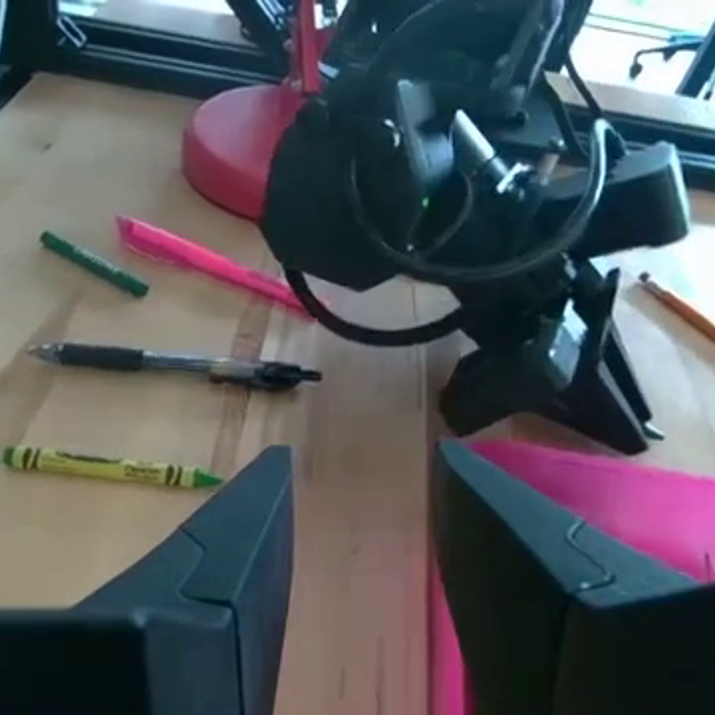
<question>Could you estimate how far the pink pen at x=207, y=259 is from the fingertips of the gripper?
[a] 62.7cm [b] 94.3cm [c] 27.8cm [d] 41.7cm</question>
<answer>c</answer>
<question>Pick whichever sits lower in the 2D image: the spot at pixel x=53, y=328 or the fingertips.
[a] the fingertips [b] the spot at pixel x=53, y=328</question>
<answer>a</answer>
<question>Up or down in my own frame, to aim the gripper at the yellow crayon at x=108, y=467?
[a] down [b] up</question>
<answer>a</answer>
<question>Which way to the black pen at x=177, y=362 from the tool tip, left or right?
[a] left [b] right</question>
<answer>a</answer>
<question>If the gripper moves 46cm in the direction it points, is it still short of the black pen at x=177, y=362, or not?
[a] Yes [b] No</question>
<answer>b</answer>
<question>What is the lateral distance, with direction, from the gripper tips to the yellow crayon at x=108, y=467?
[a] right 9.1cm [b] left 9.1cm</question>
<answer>b</answer>
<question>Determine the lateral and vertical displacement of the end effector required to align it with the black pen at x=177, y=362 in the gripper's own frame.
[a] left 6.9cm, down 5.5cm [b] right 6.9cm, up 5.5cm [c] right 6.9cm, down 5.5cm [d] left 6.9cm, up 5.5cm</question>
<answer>a</answer>
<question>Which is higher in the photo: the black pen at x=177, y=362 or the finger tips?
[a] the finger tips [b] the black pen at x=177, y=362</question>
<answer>b</answer>
